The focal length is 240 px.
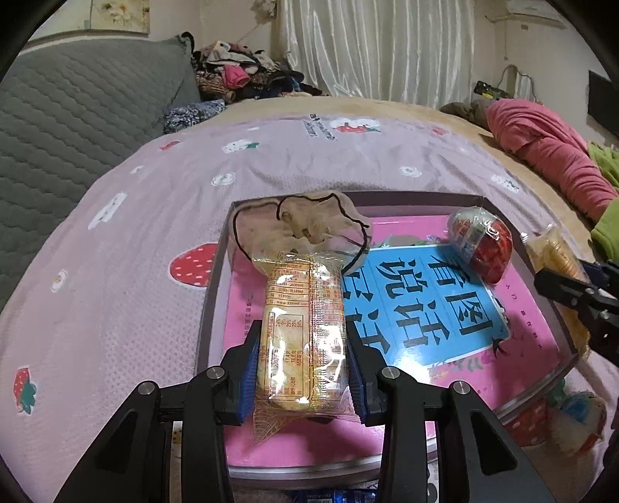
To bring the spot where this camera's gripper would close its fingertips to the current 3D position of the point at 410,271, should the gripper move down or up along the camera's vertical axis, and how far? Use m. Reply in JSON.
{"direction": "up", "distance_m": 0.029}

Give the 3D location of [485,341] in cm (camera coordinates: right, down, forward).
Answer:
(13.8, 5.9, 13.9)

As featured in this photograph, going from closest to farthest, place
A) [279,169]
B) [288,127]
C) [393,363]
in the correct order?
[393,363]
[279,169]
[288,127]

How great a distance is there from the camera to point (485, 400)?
0.11 m

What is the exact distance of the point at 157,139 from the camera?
1.782 feet

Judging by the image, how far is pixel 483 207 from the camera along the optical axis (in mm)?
235

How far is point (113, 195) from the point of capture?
30.9 centimetres

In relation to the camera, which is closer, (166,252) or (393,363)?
(393,363)

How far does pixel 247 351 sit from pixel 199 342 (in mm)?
53

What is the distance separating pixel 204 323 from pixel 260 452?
0.09m

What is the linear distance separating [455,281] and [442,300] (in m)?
0.03

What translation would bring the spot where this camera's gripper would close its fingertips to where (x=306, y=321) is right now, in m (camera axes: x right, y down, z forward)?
(0.000, -0.010, -0.025)

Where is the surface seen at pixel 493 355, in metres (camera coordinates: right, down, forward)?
(0.142, 0.068, 0.130)

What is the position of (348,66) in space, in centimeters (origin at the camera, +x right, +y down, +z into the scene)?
(38.7, -182.0, 160.0)

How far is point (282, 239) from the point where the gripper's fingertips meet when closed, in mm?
55

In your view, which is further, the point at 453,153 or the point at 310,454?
the point at 453,153

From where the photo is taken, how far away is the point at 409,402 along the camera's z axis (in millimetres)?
60

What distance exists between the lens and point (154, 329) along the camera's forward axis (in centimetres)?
15.4

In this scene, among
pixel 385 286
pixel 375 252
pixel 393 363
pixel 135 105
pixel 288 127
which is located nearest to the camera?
pixel 393 363

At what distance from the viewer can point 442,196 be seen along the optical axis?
0.23 metres

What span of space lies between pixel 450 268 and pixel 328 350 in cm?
15.9

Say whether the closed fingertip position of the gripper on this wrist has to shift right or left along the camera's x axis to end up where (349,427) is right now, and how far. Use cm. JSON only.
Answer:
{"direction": "right", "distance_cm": 2.5}

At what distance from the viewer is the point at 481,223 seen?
6.50 inches

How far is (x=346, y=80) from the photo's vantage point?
169.2cm

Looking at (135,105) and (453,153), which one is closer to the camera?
(453,153)

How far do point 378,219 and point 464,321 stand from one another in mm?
135

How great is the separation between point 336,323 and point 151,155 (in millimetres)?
575
